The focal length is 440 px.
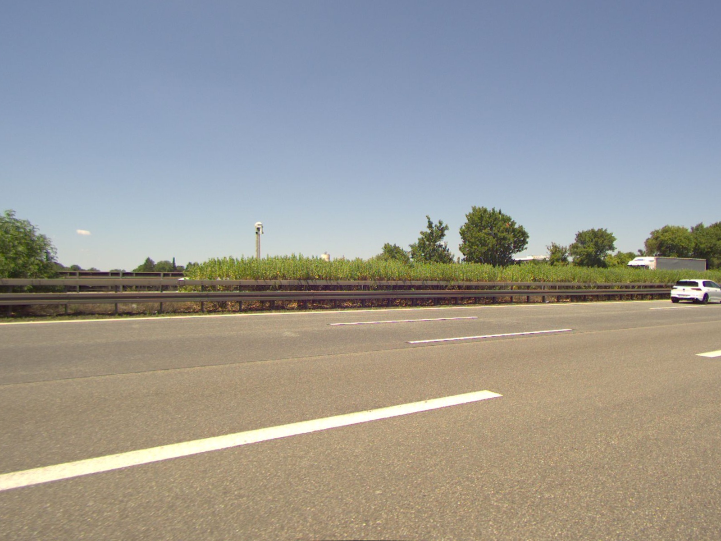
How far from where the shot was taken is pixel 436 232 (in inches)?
2046

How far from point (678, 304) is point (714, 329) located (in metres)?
12.1

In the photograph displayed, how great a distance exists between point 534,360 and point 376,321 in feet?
19.1

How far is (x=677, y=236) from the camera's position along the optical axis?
2985 inches

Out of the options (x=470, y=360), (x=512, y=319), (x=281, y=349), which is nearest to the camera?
(x=470, y=360)

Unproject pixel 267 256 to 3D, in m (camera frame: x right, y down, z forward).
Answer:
(-3.69, -0.52, 17.66)

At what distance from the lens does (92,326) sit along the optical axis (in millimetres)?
10720

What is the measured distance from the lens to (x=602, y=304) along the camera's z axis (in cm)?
2160

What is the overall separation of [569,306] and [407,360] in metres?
14.9

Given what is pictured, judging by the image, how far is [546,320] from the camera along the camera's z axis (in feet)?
46.6

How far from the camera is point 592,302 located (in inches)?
896

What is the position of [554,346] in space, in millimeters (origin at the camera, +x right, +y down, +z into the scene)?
(4007, 1513, 9099)

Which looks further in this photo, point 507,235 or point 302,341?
point 507,235

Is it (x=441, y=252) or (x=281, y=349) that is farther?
(x=441, y=252)

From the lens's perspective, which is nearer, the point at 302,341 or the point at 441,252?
the point at 302,341

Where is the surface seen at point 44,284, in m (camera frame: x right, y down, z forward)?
(-10.08, 0.43, 14.25)

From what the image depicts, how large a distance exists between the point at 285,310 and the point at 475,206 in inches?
1755

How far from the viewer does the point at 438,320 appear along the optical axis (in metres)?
13.5

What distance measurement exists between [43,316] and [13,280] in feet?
4.93

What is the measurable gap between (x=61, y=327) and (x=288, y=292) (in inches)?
301

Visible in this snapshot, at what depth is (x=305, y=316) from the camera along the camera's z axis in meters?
13.9

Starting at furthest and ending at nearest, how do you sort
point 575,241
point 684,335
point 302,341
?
point 575,241 > point 684,335 > point 302,341

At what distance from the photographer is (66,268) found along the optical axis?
51.9 ft
